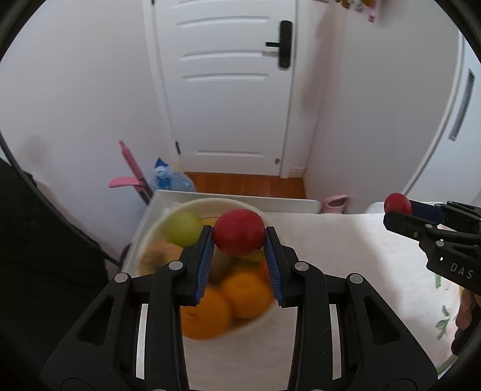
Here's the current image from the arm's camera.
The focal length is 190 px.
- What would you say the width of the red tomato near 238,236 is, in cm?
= 3.1
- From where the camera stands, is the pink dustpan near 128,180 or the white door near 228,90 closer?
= pink dustpan
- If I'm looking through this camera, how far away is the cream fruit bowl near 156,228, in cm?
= 23.9
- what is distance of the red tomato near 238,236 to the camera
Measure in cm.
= 10.4
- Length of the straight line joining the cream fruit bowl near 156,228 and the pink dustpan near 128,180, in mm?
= 249
